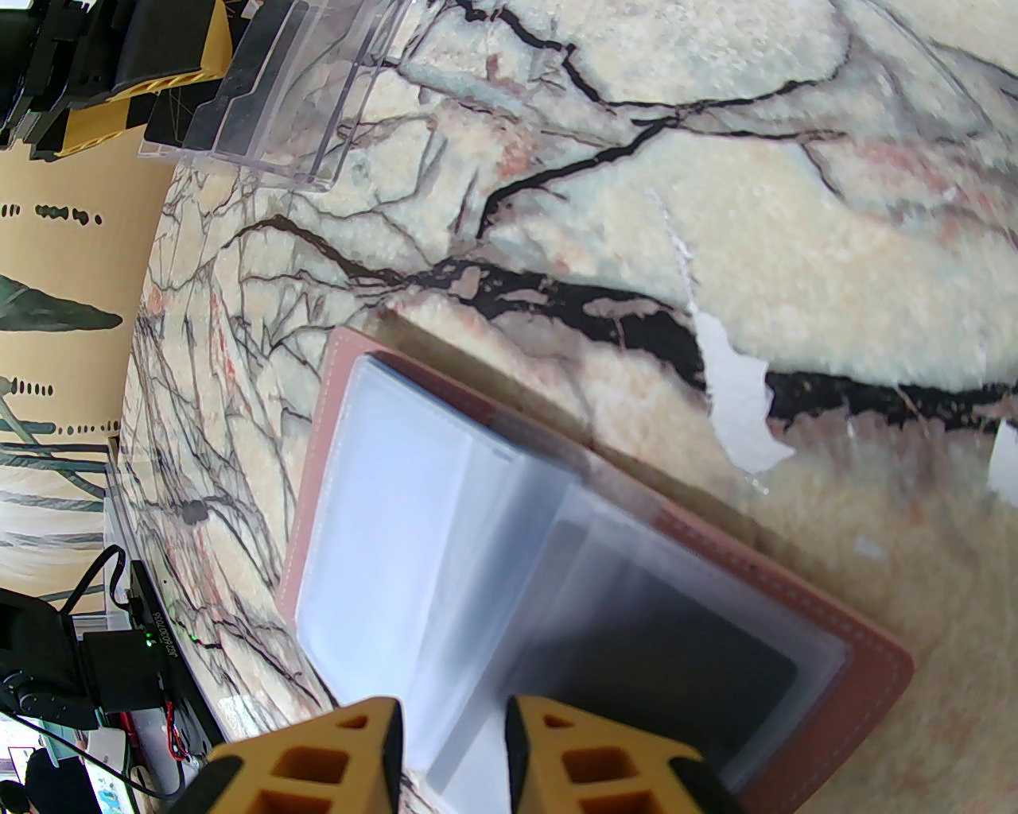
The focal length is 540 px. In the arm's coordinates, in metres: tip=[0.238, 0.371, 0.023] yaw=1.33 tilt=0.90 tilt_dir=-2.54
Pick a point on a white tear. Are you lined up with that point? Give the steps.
White tear: at (740, 397)
Spot straight below the gripper: (510, 658)
Gap right in the image: about 0.041 m
Gap up in the image: about 0.050 m
Image right, in the arm's axes = (cos(yaw), sin(yaw)) = (cos(1.33), sin(1.33)) = (0.238, 0.971)
Image up, in the arm's axes = (-sin(yaw), cos(yaw)) = (-0.971, 0.238)
Move = gap right * image right + gap up * image up = 0.041 * (0.238, 0.971) + 0.050 * (-0.971, 0.238) = (-0.039, 0.052) m
New position = tip + move = (0.238, 0.371) + (-0.039, 0.052) = (0.199, 0.423) m
Distance to move = sqrt((-0.039)^2 + 0.052^2) = 0.065 m
Lined up (within 0.02 m)? 0.065 >= 0.02, so no
